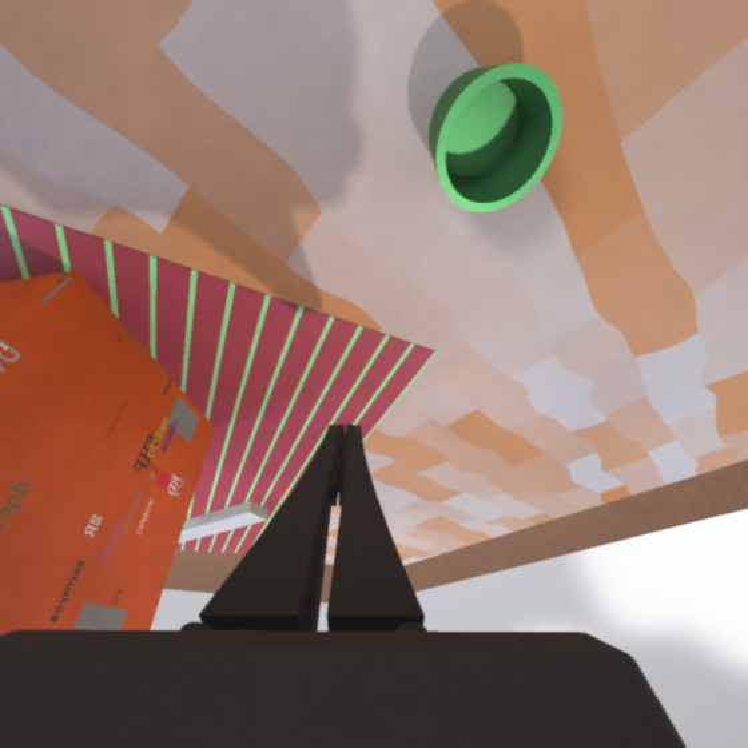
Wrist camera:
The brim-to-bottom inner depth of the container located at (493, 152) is 2cm.
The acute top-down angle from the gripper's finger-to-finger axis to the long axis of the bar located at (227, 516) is 26°.
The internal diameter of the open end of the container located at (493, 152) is 3cm.
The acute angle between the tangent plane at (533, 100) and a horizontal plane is 85°.
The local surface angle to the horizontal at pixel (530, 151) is 85°.
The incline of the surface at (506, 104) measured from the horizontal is 0°.
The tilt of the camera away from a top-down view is 47°.
